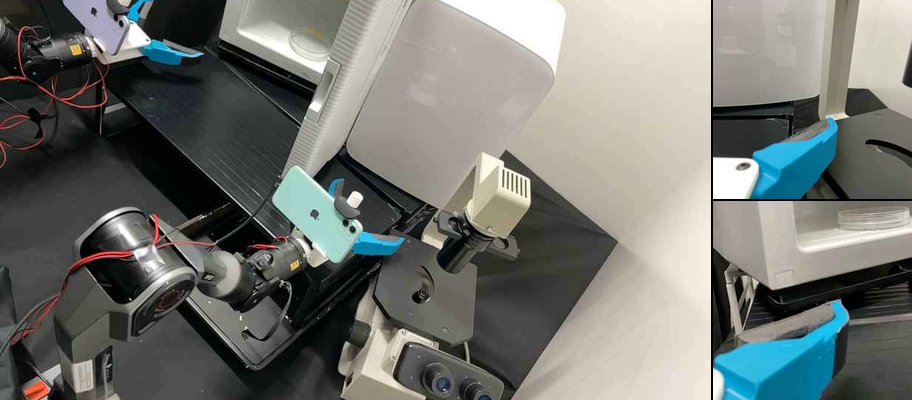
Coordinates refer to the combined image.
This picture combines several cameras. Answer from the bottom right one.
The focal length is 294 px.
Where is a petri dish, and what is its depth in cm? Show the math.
Location: (873, 217)
Edges: (837, 220), (909, 216)
Apparent size = sqrt((909 - 837)**2 + (220 - 216)**2) = 72 px
Real size ~ 8.8 cm
Distance from the camera = focal length * real size / apparent size = 294 * 8.8 / 72 = 35.9 cm
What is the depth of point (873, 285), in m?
0.306
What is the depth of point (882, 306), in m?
0.299
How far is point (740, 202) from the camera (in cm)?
28.6
